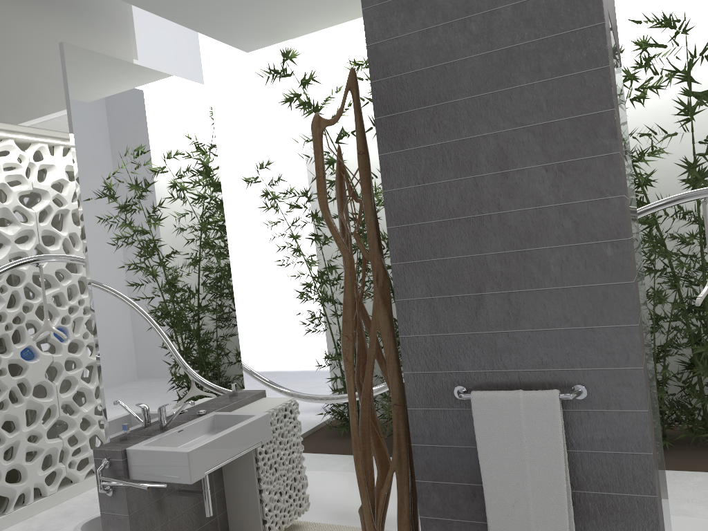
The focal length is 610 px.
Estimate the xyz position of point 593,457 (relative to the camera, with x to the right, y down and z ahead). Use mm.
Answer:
(768, 615, 1966)

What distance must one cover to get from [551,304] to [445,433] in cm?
60

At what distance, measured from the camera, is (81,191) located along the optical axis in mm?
3014

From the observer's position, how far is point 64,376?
17.6 feet

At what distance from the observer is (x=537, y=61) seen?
197 centimetres

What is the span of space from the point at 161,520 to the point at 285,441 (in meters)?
0.84

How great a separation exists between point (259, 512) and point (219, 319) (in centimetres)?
117

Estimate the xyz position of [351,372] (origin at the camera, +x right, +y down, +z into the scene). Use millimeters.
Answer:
(-10, 421, 2419)

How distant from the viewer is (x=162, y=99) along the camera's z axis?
3577mm

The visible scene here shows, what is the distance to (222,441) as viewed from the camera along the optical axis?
299 cm

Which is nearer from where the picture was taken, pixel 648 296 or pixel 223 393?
pixel 223 393

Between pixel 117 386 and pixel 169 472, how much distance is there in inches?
21.7

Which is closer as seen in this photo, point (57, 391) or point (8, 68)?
point (8, 68)

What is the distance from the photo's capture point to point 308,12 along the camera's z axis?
5.44 m

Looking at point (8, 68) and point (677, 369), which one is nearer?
point (8, 68)

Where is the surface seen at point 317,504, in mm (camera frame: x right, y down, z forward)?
(-247, 1625, 4172)

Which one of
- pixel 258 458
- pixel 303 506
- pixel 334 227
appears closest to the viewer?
pixel 334 227

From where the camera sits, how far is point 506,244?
2.05 m

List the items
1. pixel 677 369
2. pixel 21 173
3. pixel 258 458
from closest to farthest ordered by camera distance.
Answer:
1. pixel 258 458
2. pixel 21 173
3. pixel 677 369

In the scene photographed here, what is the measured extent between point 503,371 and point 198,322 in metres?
2.14

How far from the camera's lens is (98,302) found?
120 inches

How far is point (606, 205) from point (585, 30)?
55cm

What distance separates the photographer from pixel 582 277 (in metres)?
1.95
